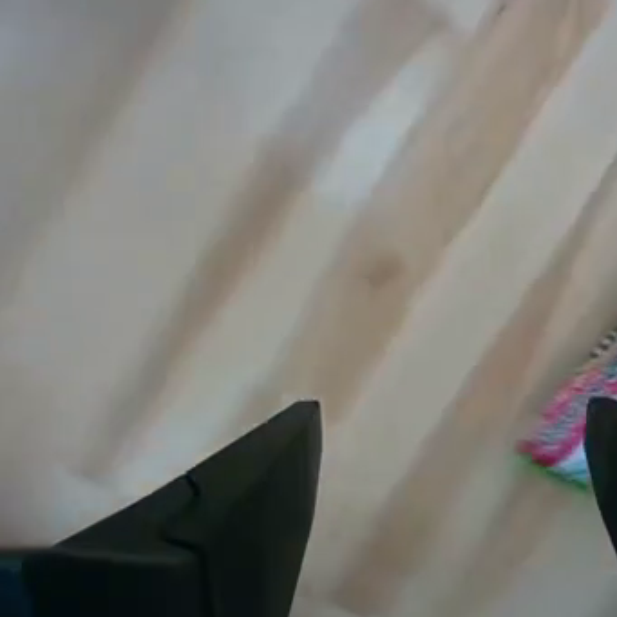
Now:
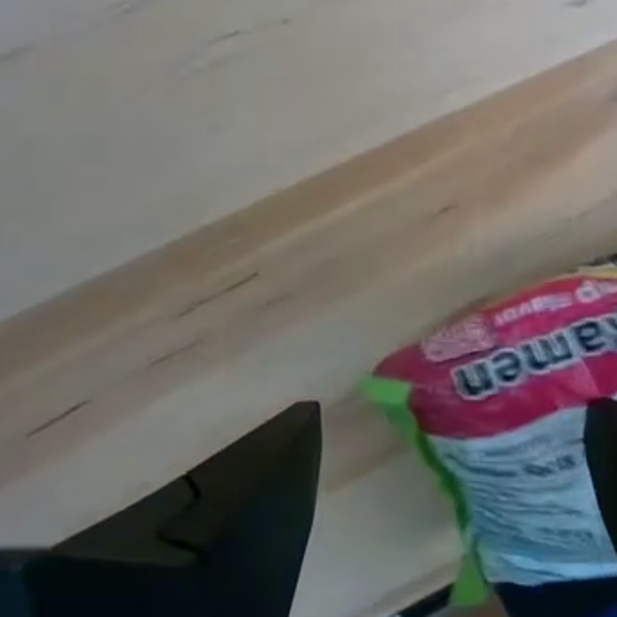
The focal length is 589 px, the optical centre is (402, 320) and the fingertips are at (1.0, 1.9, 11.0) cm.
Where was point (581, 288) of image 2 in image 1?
[575, 380]
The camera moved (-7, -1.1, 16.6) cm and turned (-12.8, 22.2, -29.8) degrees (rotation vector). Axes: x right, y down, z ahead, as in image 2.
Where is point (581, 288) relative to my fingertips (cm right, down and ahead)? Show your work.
Match in image 1: (575, 380)
Lens distortion: small
Corrected for the turn = (575, 380) rotated by (12.8, -22.2, 29.8) degrees = (333, 270)
Parallax in x = 333 − 581 = -248 px
Pixels from centre = 333 − 402 = -69 px
Depth = (focal length × move right − pixels from centre × move ahead) ÷ parallax = (589 × (-7) − (-69) × 16.6) ÷ (-248) = (-4123 − (-1145.4)) ÷ (-248) = -2977.6 ÷ (-248) = 12.0 cm
Right of the camera = (x − centre x) × depth ÷ focal length = (581 − 402) × 12.0 ÷ 589 = 3.6 cm
Down from the camera = (y − centre y) × depth ÷ focal length = (288 − 320) × 12.0 ÷ 589 = -0.7 cm
From the fingertips = (right, down, depth) − fingertips = (3.6, -0.7, 12.0) − (1.0, 1.9, 11.0) = (2.6, -2.6, 1.0) cm
Would closing now pinch that exact spot? no
